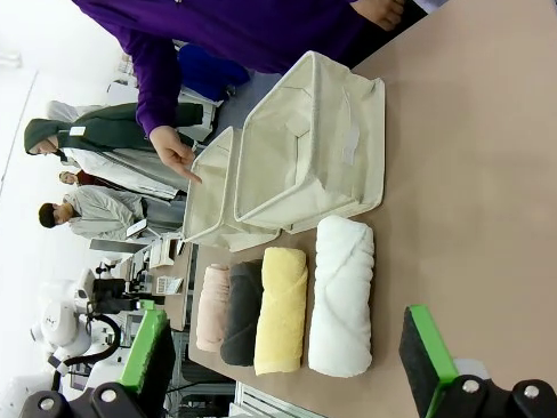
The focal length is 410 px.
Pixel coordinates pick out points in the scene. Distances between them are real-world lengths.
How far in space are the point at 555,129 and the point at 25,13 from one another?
544.5cm

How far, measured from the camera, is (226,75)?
4014 millimetres

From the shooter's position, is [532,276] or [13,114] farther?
[13,114]

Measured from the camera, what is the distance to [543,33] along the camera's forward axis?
1.224 ft

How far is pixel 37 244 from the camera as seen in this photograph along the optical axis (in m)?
4.754

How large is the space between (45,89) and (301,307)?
228.36 inches

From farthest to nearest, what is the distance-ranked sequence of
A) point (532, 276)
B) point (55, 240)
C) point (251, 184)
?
point (55, 240) > point (251, 184) > point (532, 276)

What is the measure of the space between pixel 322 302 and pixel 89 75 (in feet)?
17.840

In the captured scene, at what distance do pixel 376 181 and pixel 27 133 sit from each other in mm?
2344

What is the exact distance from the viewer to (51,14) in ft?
13.251

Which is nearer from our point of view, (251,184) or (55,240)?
(251,184)

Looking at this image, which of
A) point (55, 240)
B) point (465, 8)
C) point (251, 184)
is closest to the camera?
point (465, 8)

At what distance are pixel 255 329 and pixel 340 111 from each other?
18.11 inches

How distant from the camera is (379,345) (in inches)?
20.74

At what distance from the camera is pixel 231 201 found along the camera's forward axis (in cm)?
79.3

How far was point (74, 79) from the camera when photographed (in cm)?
499.6

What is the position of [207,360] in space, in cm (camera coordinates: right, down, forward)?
(-20.0, 41.9, 108.7)

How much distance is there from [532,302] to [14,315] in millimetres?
5298

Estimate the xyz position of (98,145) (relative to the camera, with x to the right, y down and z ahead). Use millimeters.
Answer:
(-1024, -359, 2187)

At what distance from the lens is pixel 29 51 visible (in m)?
4.483

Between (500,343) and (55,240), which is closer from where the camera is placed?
(500,343)

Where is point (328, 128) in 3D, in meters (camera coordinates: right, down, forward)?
(0.068, -0.111, 0.558)

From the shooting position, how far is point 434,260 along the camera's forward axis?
0.476 m
